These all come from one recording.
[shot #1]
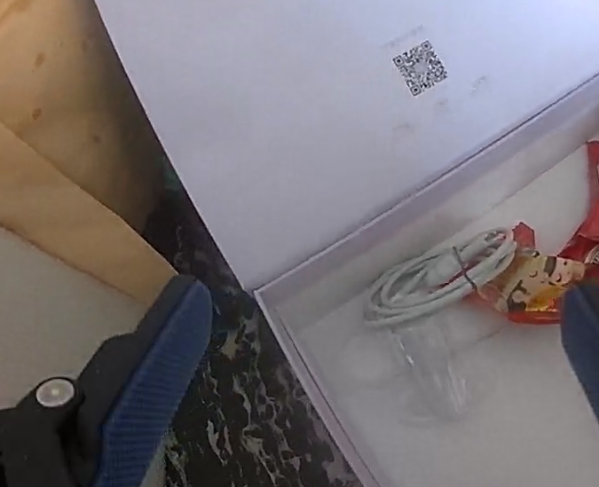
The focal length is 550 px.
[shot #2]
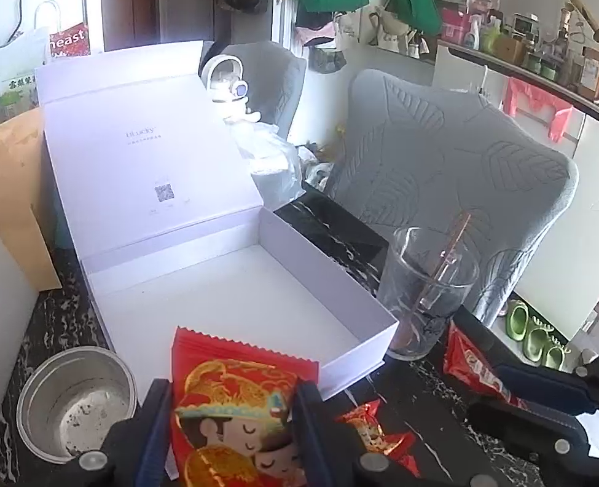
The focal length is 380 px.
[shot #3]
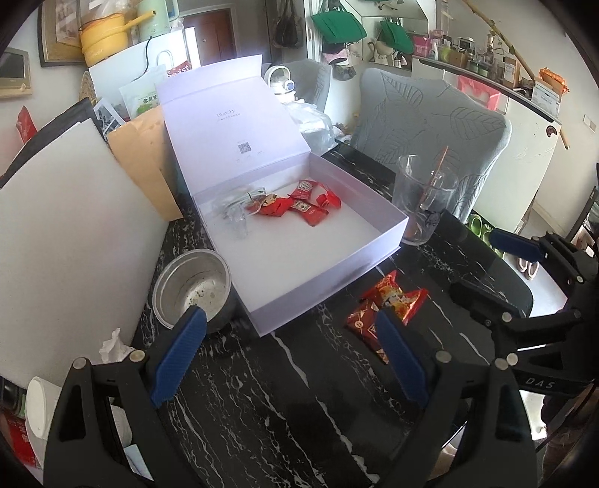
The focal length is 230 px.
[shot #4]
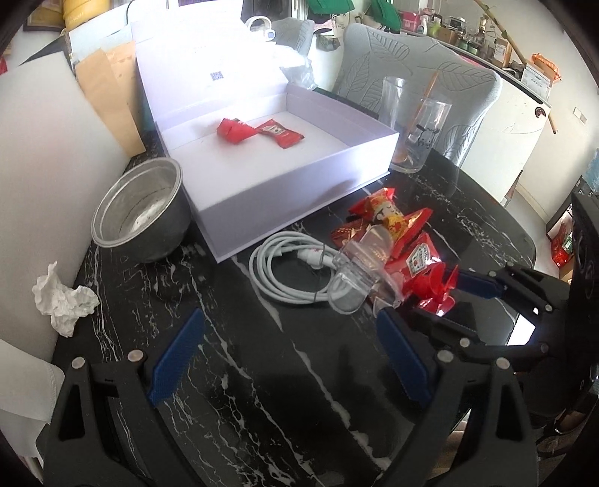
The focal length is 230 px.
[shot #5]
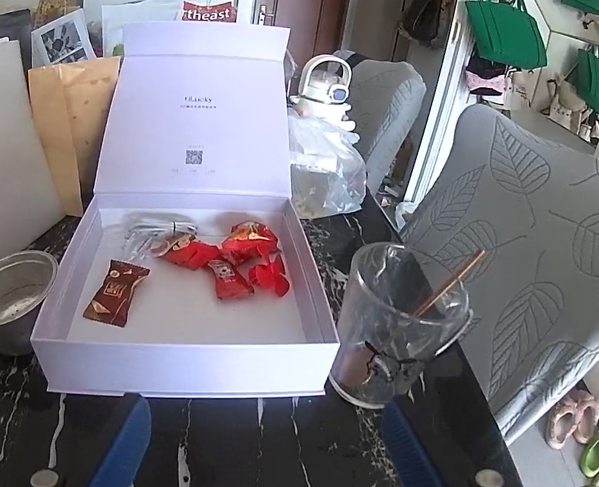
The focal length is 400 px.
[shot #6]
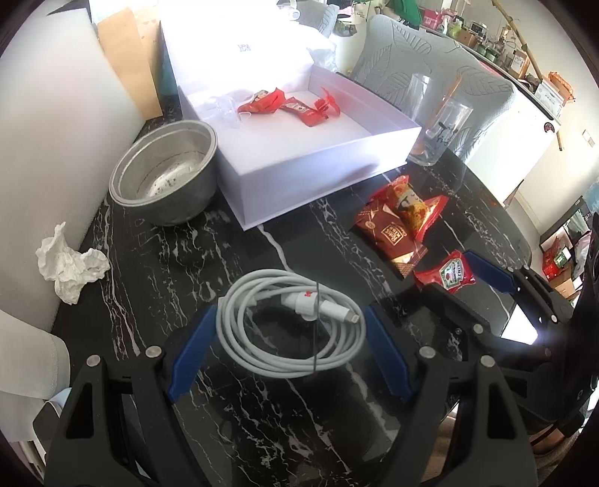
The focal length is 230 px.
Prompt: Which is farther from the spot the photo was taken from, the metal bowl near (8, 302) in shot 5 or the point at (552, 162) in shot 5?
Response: the point at (552, 162) in shot 5

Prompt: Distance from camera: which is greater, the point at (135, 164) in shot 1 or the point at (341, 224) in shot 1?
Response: the point at (135, 164) in shot 1

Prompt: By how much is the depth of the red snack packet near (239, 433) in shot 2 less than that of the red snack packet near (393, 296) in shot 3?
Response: 12.7cm

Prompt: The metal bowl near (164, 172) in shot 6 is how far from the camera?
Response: 20.2cm

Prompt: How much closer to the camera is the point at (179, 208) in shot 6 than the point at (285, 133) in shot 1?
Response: 7.0cm

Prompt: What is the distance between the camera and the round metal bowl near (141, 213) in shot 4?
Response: 20.4cm

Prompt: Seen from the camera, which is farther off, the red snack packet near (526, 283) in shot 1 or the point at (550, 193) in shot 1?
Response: the point at (550, 193) in shot 1

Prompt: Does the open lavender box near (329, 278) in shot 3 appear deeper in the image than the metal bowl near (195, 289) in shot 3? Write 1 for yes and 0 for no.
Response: 0

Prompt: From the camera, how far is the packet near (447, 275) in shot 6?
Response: 14.3cm

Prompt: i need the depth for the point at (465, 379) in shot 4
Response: 5.1cm

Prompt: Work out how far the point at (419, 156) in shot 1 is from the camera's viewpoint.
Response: 22.5cm

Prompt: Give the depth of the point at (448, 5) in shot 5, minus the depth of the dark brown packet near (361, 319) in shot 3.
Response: 160.4cm

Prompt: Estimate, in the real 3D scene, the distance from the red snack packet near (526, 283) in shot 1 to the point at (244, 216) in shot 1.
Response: 12.4cm

